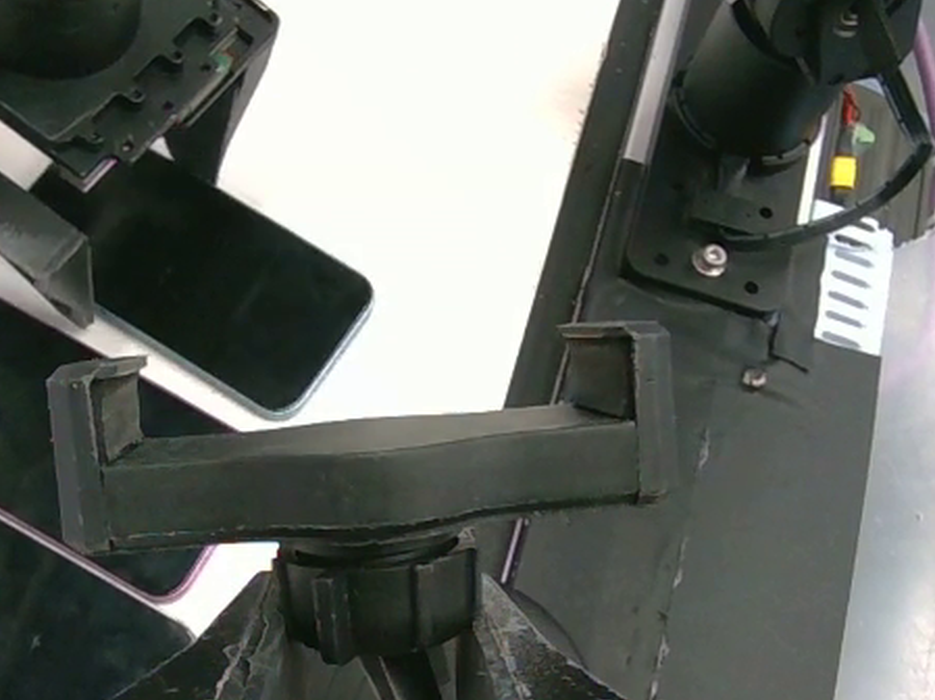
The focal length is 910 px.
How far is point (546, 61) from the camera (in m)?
0.416
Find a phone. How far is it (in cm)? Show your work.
Pixel: (248, 305)
Endpoints: (40, 180), (336, 358)
Apparent size = sqrt((336 - 40)^2 + (358 - 180)^2) = 345 px
Real size ≈ 14.5 cm
Distance from the camera = focal length * real size / apparent size = 910 * 14.5 / 345 = 38.2 cm
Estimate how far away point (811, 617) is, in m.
0.345
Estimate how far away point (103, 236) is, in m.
0.367
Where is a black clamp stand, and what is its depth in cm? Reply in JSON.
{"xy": [107, 61], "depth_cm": 26.8}
